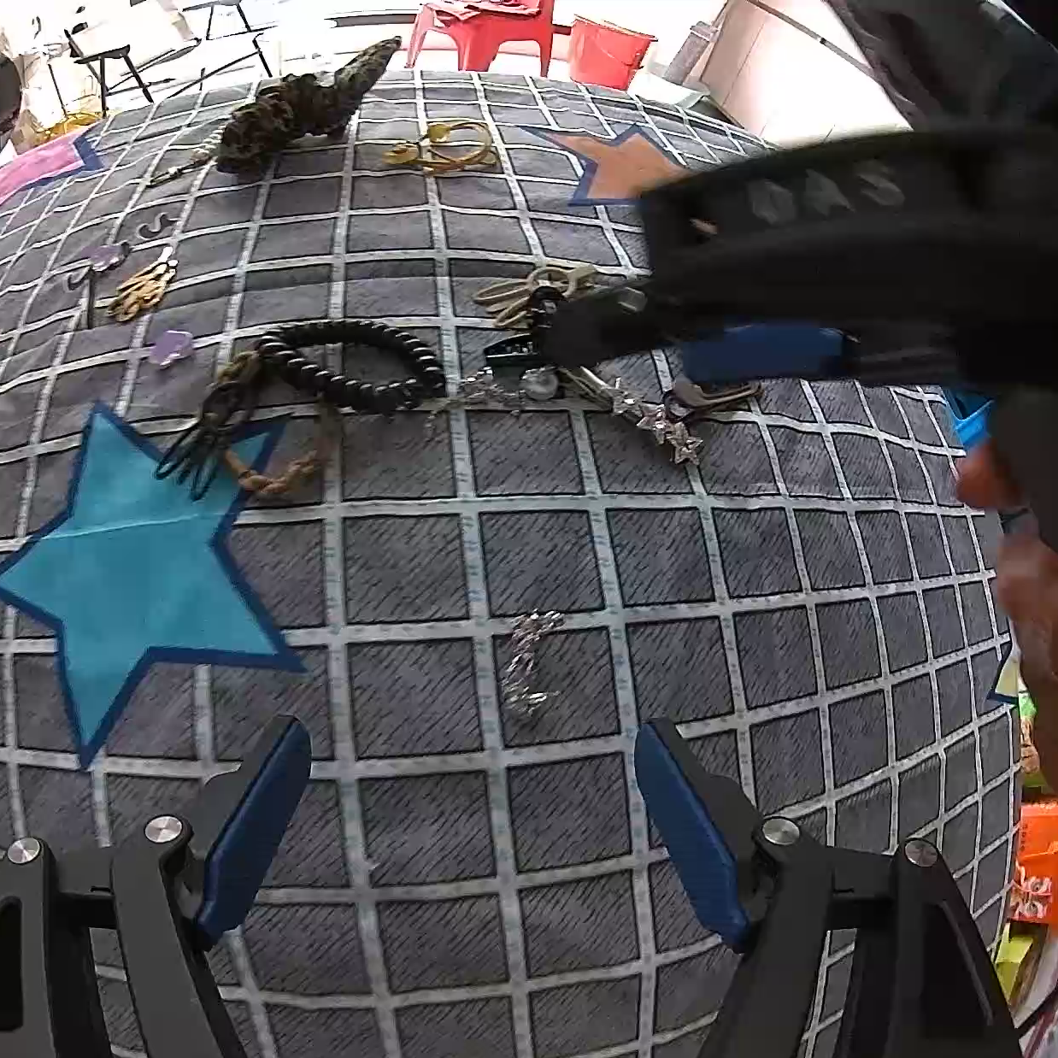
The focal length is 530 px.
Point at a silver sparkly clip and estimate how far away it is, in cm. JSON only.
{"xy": [523, 700], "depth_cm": 15.4}
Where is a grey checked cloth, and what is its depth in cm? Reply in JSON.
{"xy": [471, 924], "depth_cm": 13.5}
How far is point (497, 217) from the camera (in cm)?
20.6
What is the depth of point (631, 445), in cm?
18.1
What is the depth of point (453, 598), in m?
0.159
